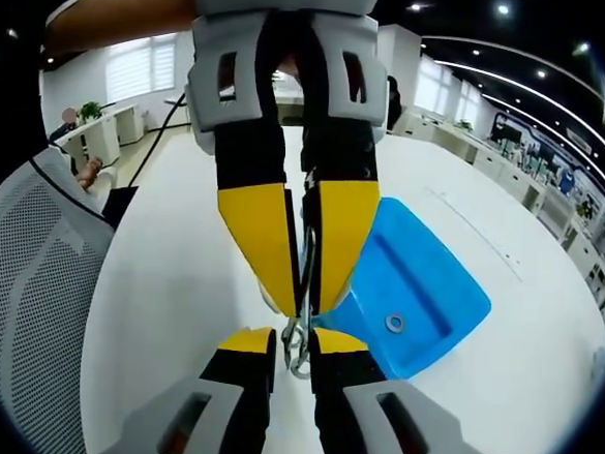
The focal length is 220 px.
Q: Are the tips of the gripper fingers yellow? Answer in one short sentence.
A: Yes, the fingertips are yellow.
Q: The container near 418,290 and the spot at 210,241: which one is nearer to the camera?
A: It's the container near 418,290.
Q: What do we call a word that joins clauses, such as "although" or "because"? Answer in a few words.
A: A conjunction
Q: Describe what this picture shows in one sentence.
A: Grippers with coloured tips hold a small shiny metal item above a white table in a bright office, with an open tray nearby.
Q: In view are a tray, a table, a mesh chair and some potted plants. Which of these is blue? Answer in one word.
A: Tray
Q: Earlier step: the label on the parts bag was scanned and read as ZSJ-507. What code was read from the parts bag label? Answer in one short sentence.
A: The code read from the label was ZSJ-507.
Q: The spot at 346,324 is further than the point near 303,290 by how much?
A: The spot at 346,324 is farther by 2.6 inches.
